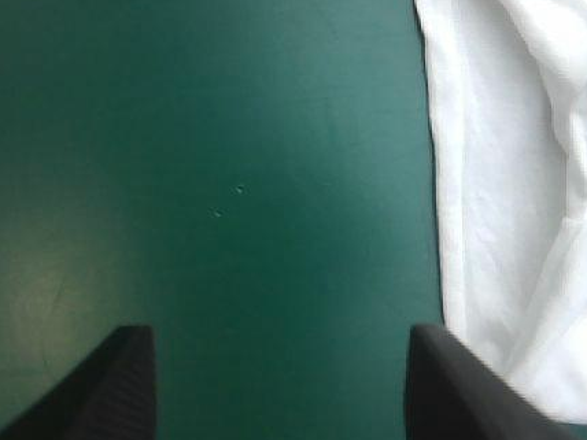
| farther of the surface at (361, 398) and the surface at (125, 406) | surface at (361, 398) |
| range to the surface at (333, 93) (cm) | 27.6 |
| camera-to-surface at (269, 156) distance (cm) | 27.9 |
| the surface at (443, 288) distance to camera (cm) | 28.1 |
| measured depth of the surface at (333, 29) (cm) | 27.4 |
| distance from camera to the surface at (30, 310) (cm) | 28.8 |
